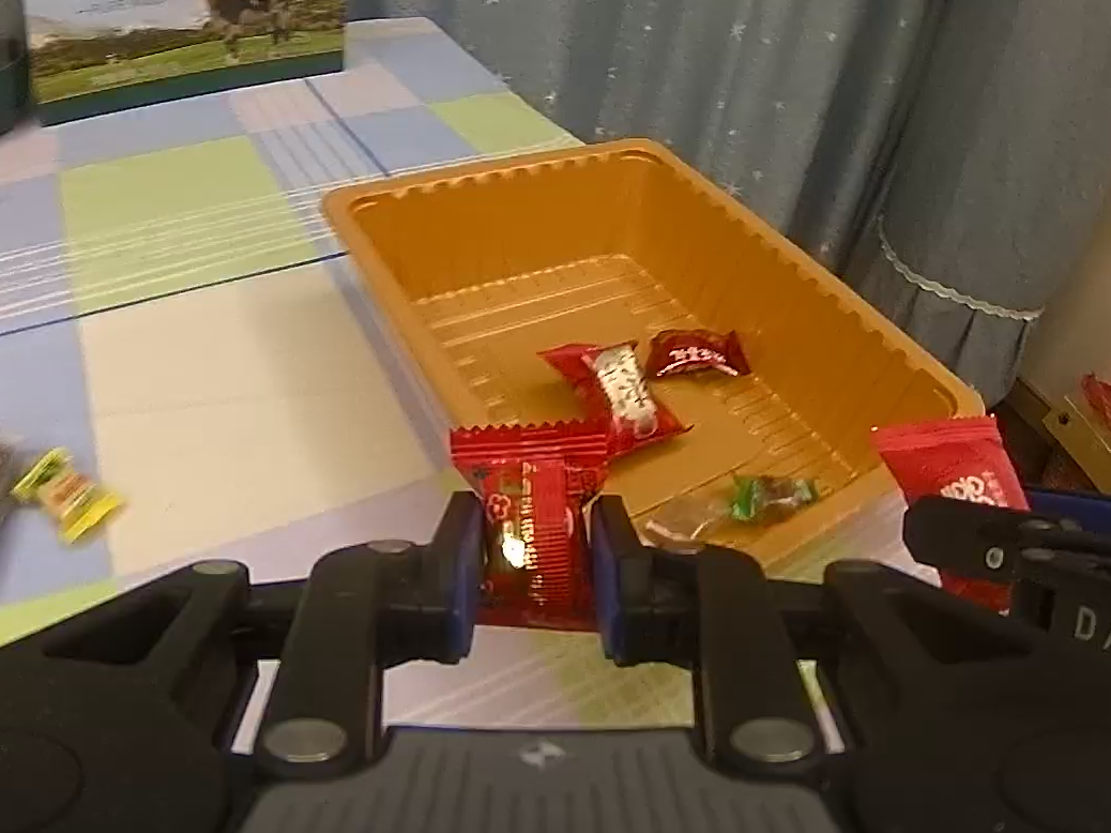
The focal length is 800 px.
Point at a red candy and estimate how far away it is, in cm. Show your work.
Position in the image: (606, 377)
Opposite edges: (584, 343), (646, 444)
Size in pixels = sqrt((646 - 584)**2 + (444 - 343)**2) = 119 px
True size ~ 5.4 cm
Depth = focal length * true size / size in pixels = 800 * 5.4 / 119 = 36.3 cm
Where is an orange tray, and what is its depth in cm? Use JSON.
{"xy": [487, 266], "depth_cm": 44.9}
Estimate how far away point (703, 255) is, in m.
0.447
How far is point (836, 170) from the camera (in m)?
1.423
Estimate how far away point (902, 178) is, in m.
1.309
